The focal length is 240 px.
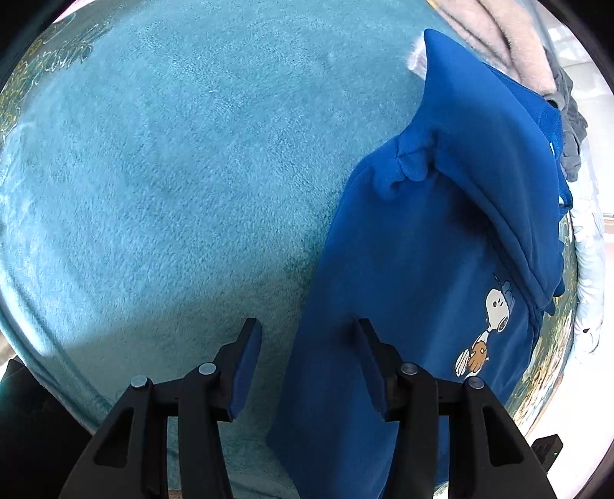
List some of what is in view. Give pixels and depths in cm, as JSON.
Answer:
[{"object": "teal blanket", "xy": [172, 172], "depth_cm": 11.0}, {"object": "blue sweatshirt", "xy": [422, 268], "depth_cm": 14.5}]

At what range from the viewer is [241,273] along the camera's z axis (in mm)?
125

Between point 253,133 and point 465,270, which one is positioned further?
point 465,270

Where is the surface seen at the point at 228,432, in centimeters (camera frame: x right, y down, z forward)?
(-5.6, 12.1, 13.1)

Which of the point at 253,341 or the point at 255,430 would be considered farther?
the point at 255,430

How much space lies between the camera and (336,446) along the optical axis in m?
0.14

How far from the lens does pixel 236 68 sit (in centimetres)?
10.9

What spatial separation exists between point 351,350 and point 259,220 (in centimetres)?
9.4

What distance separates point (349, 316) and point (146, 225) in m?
0.13

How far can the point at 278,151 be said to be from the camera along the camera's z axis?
124mm

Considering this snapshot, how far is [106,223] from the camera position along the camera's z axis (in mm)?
101

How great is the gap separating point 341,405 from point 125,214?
0.18m

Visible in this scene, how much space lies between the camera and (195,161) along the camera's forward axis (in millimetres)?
112

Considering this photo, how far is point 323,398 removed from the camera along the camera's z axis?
13.7cm

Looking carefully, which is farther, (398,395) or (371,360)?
(371,360)

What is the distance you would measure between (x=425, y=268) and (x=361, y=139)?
0.313 feet

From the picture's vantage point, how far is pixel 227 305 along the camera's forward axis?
0.12 meters

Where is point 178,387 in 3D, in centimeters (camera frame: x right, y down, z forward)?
(-4.8, 4.6, 7.0)
